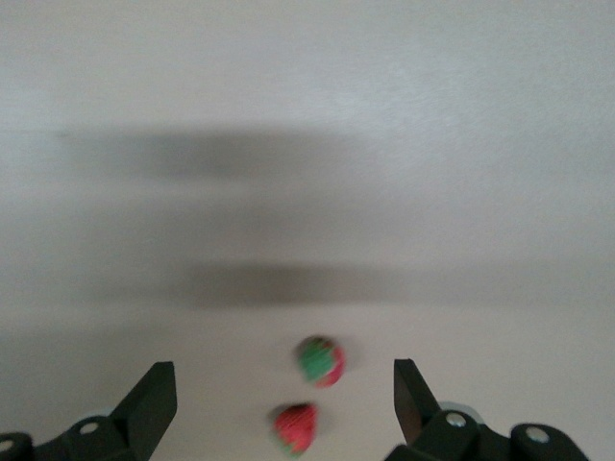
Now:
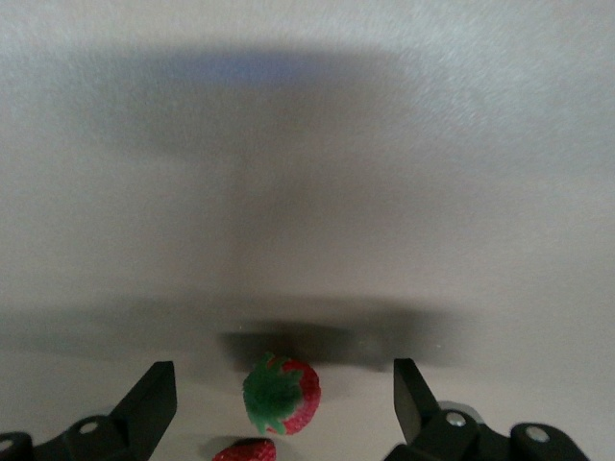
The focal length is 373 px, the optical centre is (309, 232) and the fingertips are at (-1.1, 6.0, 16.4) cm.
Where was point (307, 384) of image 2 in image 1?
[333, 356]
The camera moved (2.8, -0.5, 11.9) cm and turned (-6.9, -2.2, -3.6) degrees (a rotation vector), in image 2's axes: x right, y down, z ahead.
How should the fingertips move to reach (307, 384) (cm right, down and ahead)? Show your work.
Match in image 1: (333, 356)
Lens distortion: small
Without the rotation = (333, 356) rotated by (6.9, 2.2, 3.6) degrees = (340, 310)
Shift in y = 310 - 384 = -74 px
Pixels from centre = 310 - 232 = 78 px
Depth = (focal length · move down - pixels from centre · move ahead) / shift = (373 · (-0.5) - 78 · 11.9) / (-74) = (-186.5 - 928.2) / (-74) = -1114.7 / (-74) = 15.1 cm
Right of the camera = (x - centre x) · depth / focal length = (307 - 309) · 15.1 / 373 = -0.1 cm
Down from the camera = (y - centre y) · depth / focal length = (384 - 232) · 15.1 / 373 = 6.2 cm
From the fingertips = (right, down, depth) - fingertips = (-0.1, 6.2, 15.1) - (-1.1, 6.0, 16.4) = (1.0, 0.2, -1.3) cm
Is that point where the fingertips would close? yes
